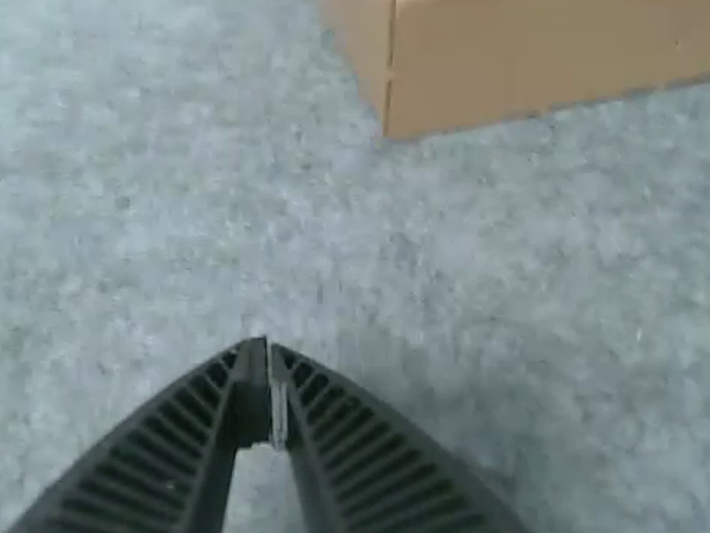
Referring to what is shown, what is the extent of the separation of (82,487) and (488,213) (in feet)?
0.613

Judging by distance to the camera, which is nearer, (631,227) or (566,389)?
(566,389)

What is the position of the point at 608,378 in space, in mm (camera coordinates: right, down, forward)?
(76, 34, 210)

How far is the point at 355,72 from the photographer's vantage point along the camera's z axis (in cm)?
29.0

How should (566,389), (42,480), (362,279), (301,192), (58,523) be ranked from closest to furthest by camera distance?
(58,523), (42,480), (566,389), (362,279), (301,192)

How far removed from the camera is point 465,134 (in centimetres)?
27.3

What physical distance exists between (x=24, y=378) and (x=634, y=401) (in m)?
0.185

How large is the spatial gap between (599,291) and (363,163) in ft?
0.318

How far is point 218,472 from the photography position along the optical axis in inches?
4.06

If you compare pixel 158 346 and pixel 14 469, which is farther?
pixel 158 346

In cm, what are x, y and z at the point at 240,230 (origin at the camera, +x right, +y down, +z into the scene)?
(-4.2, -1.3, 24.1)

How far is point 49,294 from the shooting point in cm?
22.3

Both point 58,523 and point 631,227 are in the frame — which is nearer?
point 58,523

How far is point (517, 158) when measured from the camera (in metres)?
0.265

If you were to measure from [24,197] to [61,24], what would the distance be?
11.4 cm

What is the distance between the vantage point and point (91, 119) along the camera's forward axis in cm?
27.5

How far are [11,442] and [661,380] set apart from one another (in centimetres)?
19.3

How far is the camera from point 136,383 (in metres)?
0.205

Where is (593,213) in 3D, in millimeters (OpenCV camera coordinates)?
(86, -19, 249)

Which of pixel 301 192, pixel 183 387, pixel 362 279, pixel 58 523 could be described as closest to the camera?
pixel 58 523

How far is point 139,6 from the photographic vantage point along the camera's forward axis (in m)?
0.325

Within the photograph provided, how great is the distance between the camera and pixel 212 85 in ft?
0.949

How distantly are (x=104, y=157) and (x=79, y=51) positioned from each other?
0.075m
